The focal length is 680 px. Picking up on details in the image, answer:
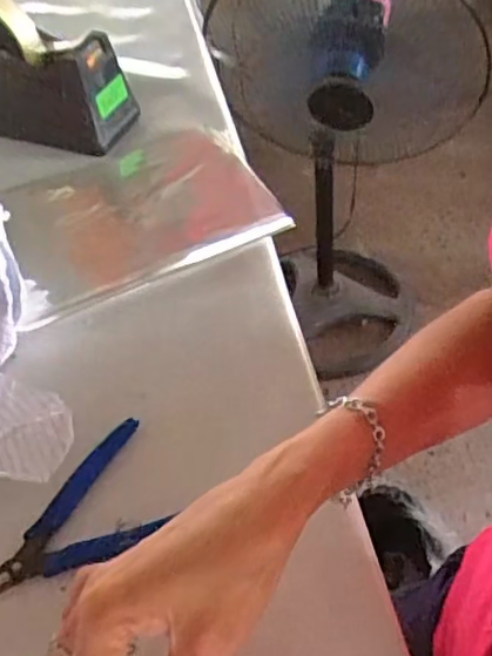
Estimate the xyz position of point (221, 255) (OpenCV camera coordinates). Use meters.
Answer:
(-0.018, -0.058, 0.559)

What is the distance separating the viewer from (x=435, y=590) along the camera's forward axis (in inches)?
20.75

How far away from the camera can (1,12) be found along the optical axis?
0.629m

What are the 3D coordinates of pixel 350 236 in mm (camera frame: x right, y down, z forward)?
(245, -211, 1568)

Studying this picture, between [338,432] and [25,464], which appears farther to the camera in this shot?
[25,464]

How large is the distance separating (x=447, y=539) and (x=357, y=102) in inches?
23.62

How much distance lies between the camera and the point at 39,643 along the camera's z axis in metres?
0.384

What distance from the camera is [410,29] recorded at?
884mm

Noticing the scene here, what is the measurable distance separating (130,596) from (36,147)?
50.6cm

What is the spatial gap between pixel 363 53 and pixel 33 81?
46.0 cm

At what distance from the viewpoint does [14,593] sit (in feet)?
1.316

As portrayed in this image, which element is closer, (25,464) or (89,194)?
(25,464)

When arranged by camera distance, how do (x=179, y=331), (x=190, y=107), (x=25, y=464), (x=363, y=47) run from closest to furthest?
(x=25, y=464) < (x=179, y=331) < (x=190, y=107) < (x=363, y=47)

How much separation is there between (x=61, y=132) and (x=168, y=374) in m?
0.293

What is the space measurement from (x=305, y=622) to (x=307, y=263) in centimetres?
130.2

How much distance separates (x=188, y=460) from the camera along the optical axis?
443mm

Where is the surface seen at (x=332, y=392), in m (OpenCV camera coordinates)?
(0.181, 0.133, 1.389)

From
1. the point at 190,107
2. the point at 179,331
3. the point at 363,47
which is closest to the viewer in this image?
the point at 179,331

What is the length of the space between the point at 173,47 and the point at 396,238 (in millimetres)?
963

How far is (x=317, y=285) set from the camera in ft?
5.045

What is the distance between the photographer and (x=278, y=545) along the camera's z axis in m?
0.284

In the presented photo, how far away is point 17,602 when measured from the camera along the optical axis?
1.305 ft

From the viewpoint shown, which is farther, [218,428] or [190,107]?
[190,107]
